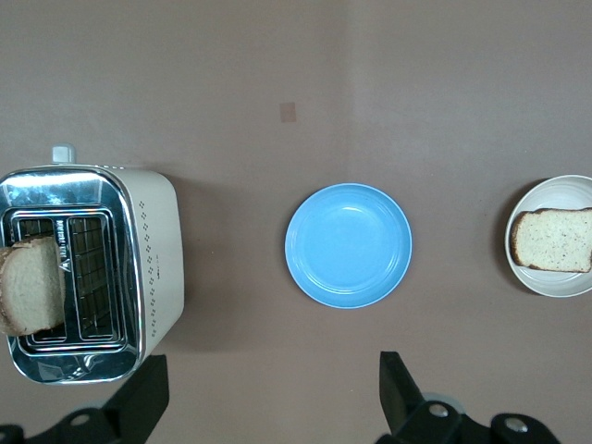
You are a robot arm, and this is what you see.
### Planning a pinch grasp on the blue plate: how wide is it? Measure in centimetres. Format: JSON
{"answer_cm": 19.8}

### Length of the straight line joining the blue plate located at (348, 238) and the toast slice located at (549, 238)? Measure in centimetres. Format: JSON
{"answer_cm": 32.5}

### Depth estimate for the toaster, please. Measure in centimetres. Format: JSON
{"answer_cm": 38.6}

